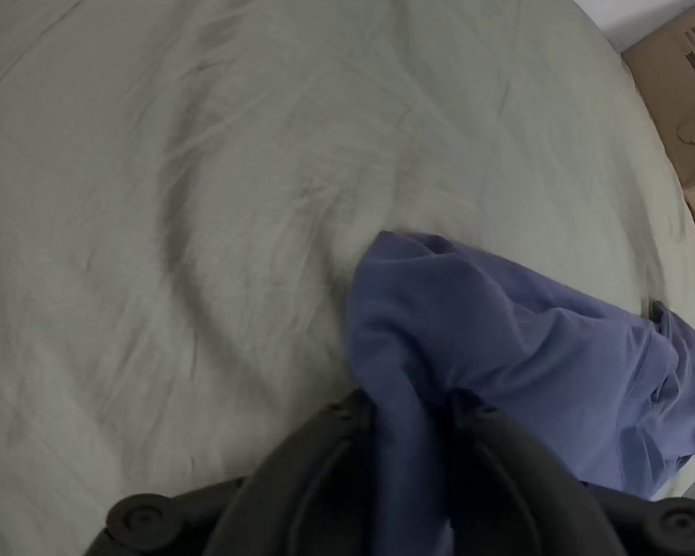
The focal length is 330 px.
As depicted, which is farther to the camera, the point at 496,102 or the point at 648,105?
the point at 648,105

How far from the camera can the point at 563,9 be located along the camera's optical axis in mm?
434

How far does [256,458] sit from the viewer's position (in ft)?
0.309

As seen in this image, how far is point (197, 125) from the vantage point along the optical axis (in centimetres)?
11.1

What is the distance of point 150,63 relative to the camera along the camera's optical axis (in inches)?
4.19

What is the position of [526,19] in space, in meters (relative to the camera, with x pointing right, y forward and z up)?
(0.202, 0.281, 0.317)

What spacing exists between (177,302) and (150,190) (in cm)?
3.9

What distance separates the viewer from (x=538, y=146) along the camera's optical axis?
0.199 meters

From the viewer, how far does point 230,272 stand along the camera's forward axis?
106 mm

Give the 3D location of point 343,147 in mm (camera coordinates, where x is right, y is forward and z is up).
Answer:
(-3, 134, 54)

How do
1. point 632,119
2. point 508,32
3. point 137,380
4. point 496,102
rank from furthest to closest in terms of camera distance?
point 632,119, point 508,32, point 496,102, point 137,380

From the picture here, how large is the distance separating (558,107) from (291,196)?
27.2 centimetres

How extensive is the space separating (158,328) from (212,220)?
0.039 m

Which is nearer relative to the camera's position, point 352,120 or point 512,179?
point 352,120

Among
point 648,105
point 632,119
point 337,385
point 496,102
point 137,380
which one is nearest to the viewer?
point 137,380

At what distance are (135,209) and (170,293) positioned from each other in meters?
0.031

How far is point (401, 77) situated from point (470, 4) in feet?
0.582

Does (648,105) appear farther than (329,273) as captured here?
Yes

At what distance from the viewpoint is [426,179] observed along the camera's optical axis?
147mm

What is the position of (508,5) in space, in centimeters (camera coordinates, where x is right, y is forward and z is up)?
(17.3, 27.2, 32.4)

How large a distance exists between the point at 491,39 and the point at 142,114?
0.271 metres

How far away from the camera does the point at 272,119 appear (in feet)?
0.406

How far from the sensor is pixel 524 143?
191mm
